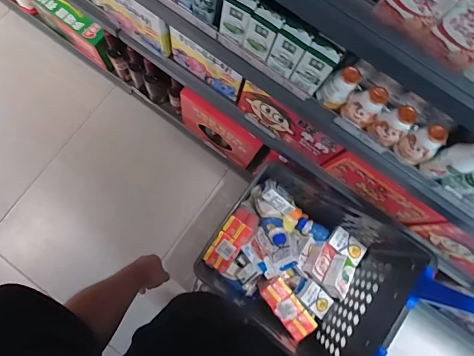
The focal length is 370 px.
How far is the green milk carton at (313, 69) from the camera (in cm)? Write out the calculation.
Opposite edges: (331, 43), (300, 90)
Real size ≈ 9.9 cm
Size in pixels = √((331 − 300)² + (90 − 43)²) = 56 px
Distance = focal length × real size ÷ size in pixels = 370 × 9.9 ÷ 56 = 65.4 cm
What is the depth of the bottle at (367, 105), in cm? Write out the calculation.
Opposite edges: (382, 87), (355, 126)
Real size ≈ 8.6 cm
Size in pixels = √((382 − 355)² + (126 − 87)²) = 47 px
Distance = focal length × real size ÷ size in pixels = 370 × 8.6 ÷ 47 = 67.7 cm
